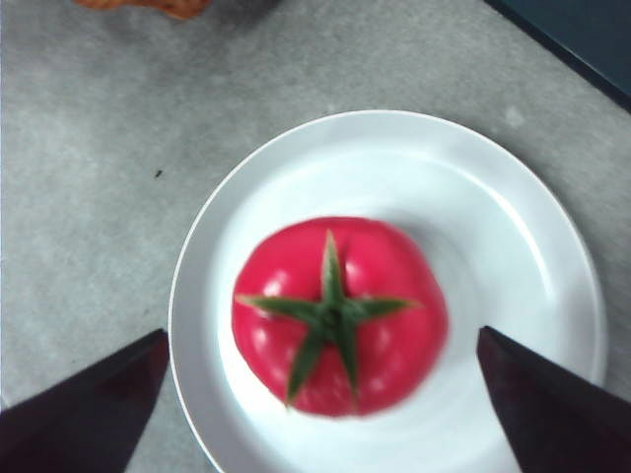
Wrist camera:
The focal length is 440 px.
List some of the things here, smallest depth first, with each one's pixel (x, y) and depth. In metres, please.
1. red tomato: [366, 356]; 0.145 m
2. white plate: [505, 255]; 0.195 m

